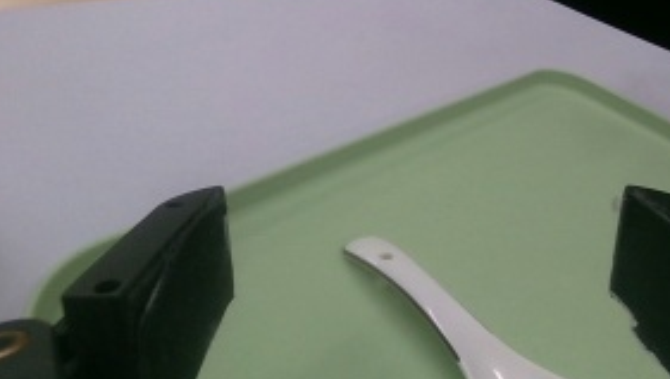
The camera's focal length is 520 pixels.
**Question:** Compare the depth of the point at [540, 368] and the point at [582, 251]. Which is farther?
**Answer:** the point at [582, 251]

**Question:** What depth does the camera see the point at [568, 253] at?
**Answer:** about 24.0 centimeters

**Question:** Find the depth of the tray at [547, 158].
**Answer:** about 30.3 centimeters

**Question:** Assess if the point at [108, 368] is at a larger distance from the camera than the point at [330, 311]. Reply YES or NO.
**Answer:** NO

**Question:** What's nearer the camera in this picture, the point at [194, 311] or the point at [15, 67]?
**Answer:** the point at [194, 311]

